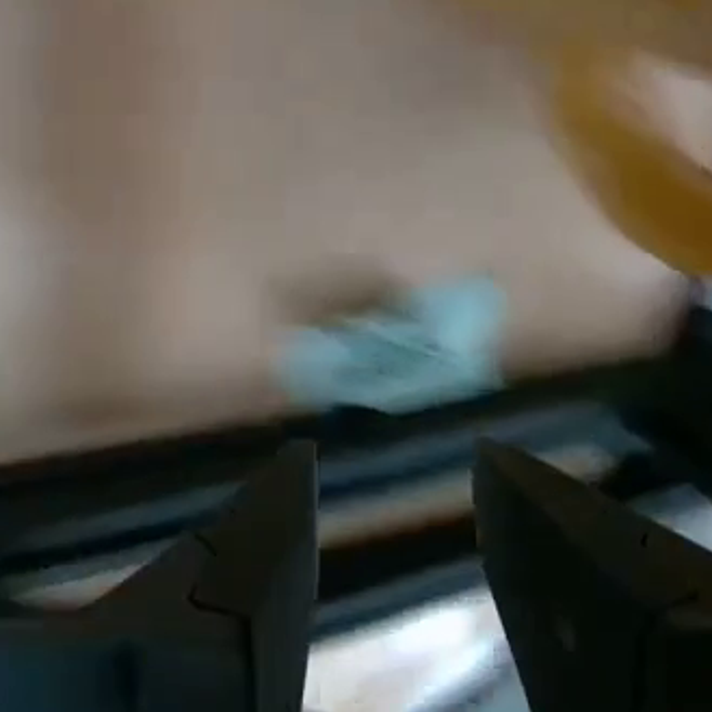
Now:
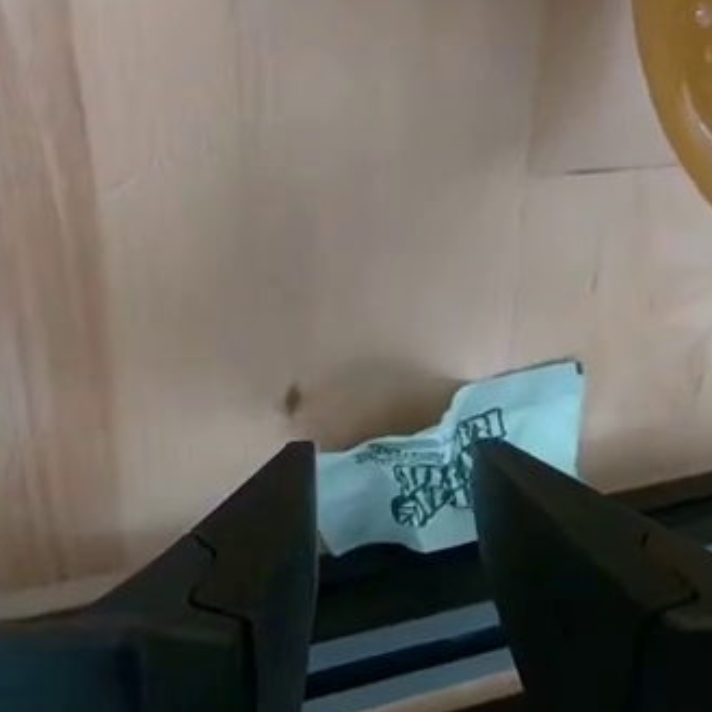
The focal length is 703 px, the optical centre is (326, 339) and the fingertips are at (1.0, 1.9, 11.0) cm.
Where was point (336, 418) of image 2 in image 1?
[305, 298]
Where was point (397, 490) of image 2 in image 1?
[354, 361]
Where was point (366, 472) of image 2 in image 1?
[332, 345]
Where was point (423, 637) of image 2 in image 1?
[372, 470]
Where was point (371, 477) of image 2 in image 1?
[335, 349]
